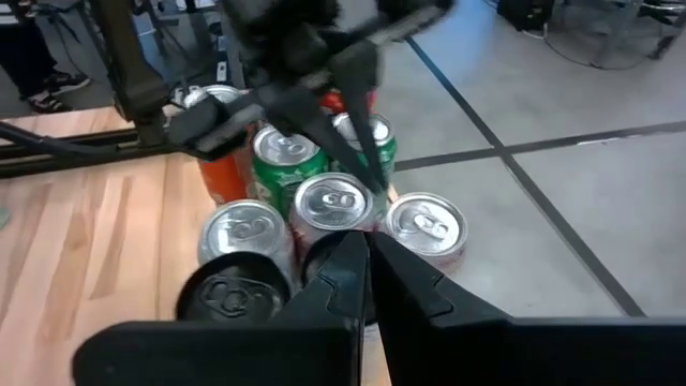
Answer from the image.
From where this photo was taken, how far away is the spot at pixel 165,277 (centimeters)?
49.4 centimeters
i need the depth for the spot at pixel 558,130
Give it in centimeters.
216.7 centimeters
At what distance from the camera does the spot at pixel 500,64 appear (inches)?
107.5 inches
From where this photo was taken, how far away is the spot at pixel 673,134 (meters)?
2.152 meters
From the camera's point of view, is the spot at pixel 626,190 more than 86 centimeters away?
yes
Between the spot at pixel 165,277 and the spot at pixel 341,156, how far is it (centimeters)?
41.1 centimeters
